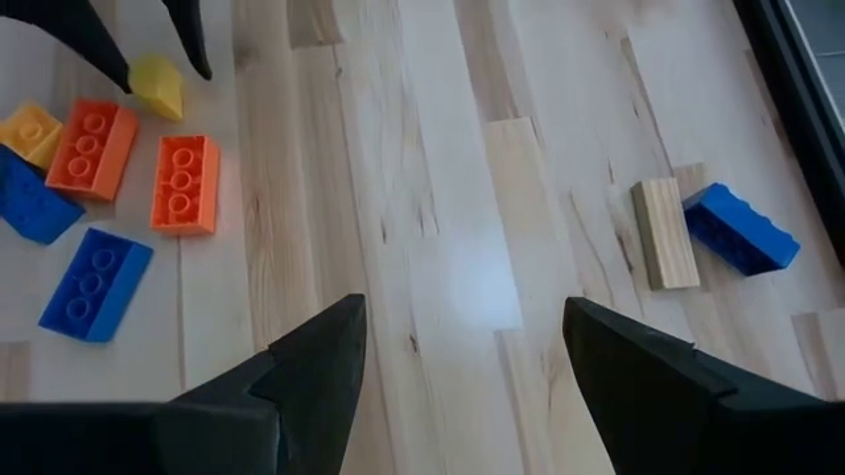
Input: In a 180-degree rotated copy of this photo, is the gripper to the left of the orange block near (182, 217)?
A) no
B) yes
Output: B
Input: Of the gripper's left or right sides in the wrist camera view, which one has the blue block near (89, 302)?
A) right
B) left
Output: B
Input: If something struck the blue block near (89, 302) on its left as seen in the photo, would the blue block near (89, 302) move toward the middle or the edge of the frame?
A) the edge
B) the middle
Output: B
